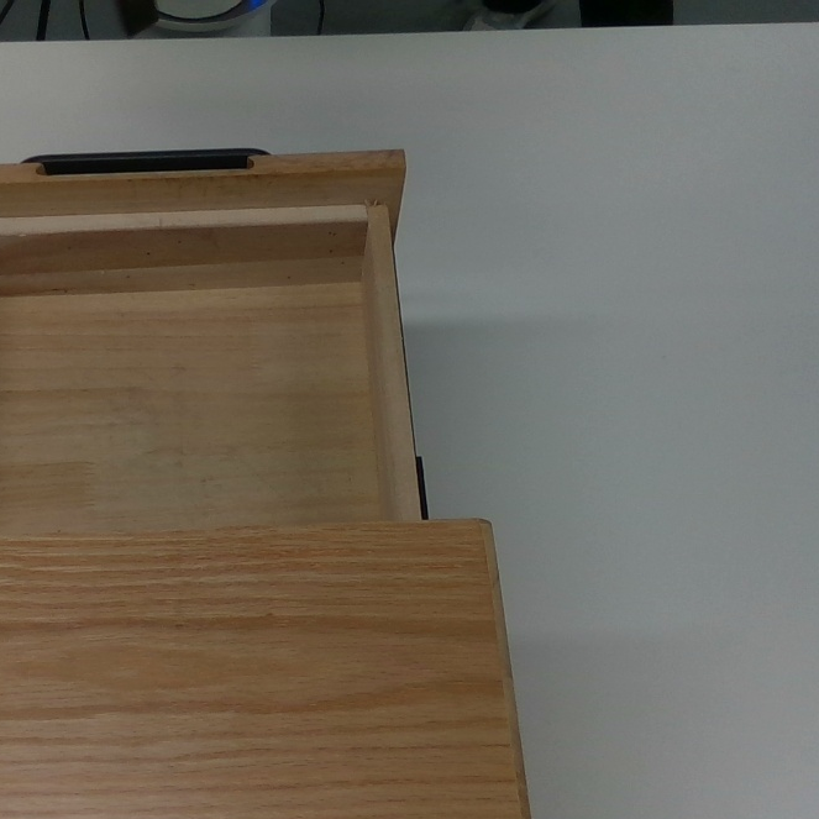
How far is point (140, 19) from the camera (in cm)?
57.8
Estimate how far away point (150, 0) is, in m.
0.57
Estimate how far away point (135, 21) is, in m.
0.58
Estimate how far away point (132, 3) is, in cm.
57.0
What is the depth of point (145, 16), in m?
0.58
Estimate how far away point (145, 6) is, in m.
0.57
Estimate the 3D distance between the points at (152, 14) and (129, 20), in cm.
1.3
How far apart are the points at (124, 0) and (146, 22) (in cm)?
1.7
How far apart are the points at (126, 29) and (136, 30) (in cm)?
0.7
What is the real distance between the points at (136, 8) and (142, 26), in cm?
1.3
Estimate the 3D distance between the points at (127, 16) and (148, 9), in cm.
1.2
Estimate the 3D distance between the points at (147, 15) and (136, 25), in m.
0.008
